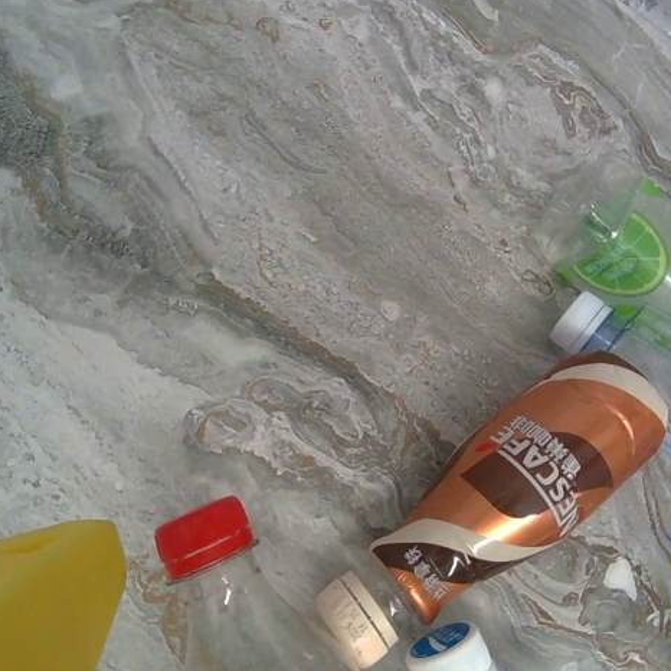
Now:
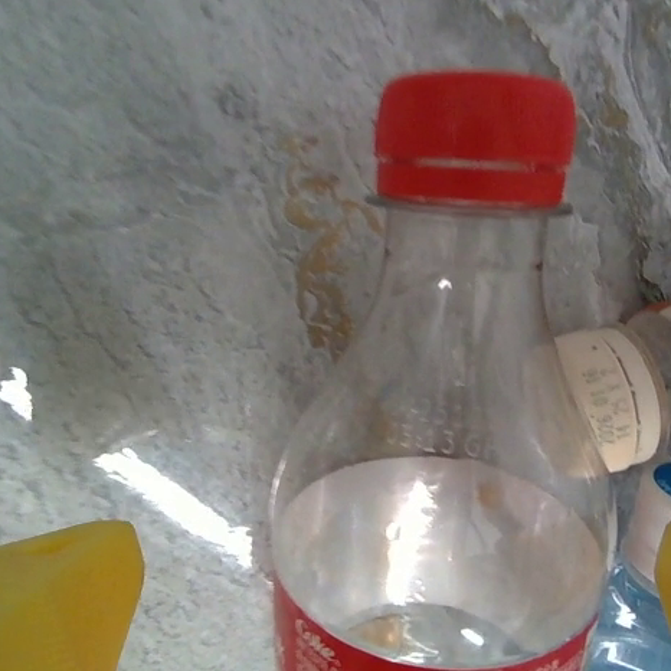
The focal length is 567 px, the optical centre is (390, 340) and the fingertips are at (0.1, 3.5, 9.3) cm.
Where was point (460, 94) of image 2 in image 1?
[182, 526]
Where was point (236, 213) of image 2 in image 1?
[117, 613]
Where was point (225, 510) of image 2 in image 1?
out of view
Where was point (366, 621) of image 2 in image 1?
out of view
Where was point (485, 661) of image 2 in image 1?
out of view
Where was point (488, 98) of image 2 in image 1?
[198, 520]
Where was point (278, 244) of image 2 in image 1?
[146, 618]
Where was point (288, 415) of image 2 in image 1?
out of view
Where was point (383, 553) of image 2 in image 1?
out of view
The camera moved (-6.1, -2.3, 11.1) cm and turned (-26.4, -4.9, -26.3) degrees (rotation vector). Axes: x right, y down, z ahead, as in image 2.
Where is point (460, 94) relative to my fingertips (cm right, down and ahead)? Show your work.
Match in image 1: (182, 526)
Lens distortion: small
With the camera's turn undone = (182, 526) rotated by (26.4, 4.9, 26.3) degrees = (236, 169)
Parallax in x = 236 - 460 = -224 px
Pixels from centre = 236 - 390 = -154 px
Depth = (focal length * move right - pixels from centre * move ahead) / parallax = (567 * (-6.1) - (-154) * 11.1) / (-224) = (-3458.7 - (-1709.4)) / (-224) = -1749.3 / (-224) = 7.8 cm
Right of the camera = (x - centre x) * depth / focal length = (460 - 390) * 7.8 / 567 = 1.0 cm
Down from the camera = (y - centre y) * depth / focal length = (94 - 340) * 7.8 / 567 = -3.4 cm
From the fingertips = (right, down, depth) - fingertips = (1.0, -3.4, 7.8) - (0.1, 3.5, 9.3) = (0.9, -6.9, -1.5) cm
Would closing now pinch that exact spot? no
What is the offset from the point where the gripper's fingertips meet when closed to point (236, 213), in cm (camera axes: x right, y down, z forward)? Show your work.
Match in image 1: (117, 613)
Lens distortion: too large to triangulate
Estimated depth ~ 11.0 cm
Right of the camera = (x - centre x) * depth / focal length = (236 - 390) * 11.0 / 567 = -3.0 cm
Down from the camera = (y - centre y) * depth / focal length = (213 - 340) * 11.0 / 567 = -2.5 cm
From the fingertips = (right, down, depth) - fingertips = (-3.0, -2.5, 11.0) - (0.1, 3.5, 9.3) = (-3.1, -6.0, 1.7) cm
Would closing now pinch that exact spot? no
